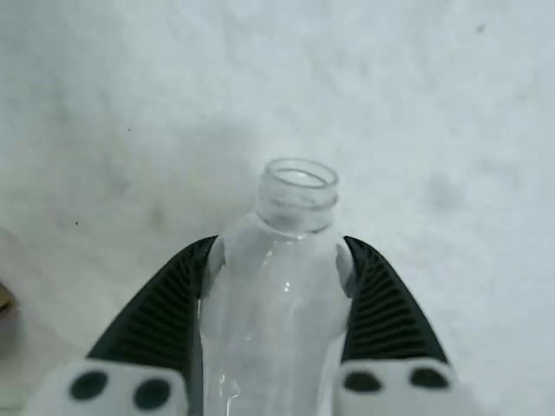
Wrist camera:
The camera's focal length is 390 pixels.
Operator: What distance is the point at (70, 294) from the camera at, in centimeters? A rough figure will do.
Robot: 16 cm or so.
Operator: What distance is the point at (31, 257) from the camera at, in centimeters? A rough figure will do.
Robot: 16 cm or so.
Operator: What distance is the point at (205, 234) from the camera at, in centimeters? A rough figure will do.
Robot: 15 cm or so.
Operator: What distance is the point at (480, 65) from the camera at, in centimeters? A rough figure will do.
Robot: 12 cm or so.
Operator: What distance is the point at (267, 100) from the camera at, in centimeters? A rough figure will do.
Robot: 13 cm or so.
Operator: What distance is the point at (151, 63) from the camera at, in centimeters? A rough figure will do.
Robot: 13 cm or so.
